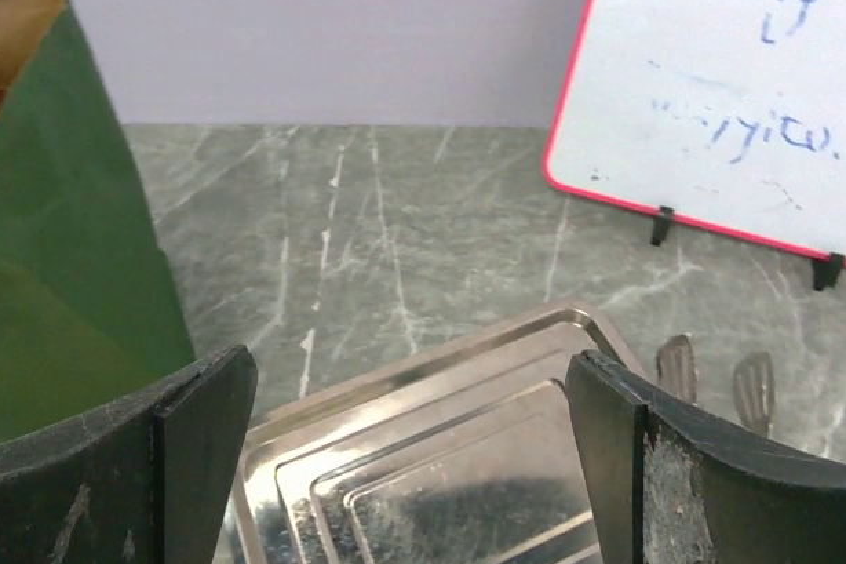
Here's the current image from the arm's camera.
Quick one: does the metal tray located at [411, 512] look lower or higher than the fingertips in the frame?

lower

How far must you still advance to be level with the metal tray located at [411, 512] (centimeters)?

7.8 cm

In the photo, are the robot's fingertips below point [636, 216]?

yes

